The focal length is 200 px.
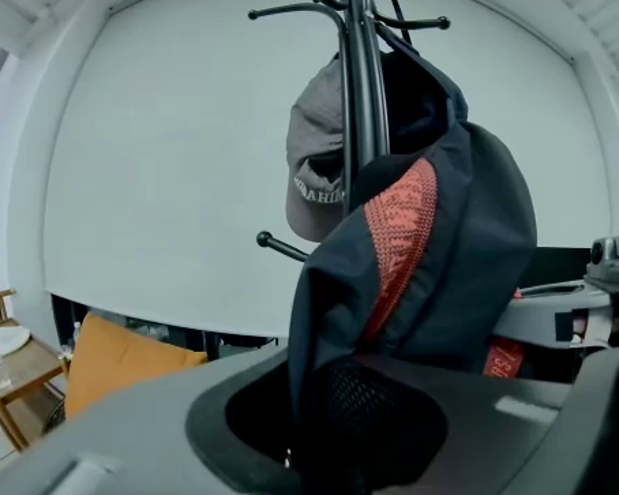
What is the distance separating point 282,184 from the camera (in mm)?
587

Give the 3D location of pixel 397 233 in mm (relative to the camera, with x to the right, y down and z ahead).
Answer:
(40, -6, 90)

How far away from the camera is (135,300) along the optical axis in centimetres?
59.4

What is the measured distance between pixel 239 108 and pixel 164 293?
2.182 feet

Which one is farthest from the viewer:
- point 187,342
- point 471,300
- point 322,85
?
point 187,342

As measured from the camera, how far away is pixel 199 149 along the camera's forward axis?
588mm

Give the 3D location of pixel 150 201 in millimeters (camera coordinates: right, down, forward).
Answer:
(-542, -158, 592)

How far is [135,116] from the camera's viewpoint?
1.923 ft

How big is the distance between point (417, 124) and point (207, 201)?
1.925 ft

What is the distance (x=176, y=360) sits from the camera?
38.2 centimetres

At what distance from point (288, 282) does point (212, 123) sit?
58.0 centimetres

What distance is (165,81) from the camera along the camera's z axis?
581 millimetres

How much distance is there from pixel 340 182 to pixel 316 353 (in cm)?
20.6

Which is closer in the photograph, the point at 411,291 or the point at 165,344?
the point at 411,291

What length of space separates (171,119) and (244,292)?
671mm

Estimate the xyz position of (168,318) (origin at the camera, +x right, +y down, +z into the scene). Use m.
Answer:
(-0.474, 0.240, 0.594)

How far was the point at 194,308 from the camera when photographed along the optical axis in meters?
0.594

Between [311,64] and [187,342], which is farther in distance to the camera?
[187,342]

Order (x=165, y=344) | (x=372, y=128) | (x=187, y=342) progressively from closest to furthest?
1. (x=372, y=128)
2. (x=165, y=344)
3. (x=187, y=342)

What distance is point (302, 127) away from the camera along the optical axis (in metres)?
0.245

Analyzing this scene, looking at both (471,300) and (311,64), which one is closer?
(471,300)

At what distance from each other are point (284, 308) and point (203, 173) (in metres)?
0.490

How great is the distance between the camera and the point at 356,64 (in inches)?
7.58
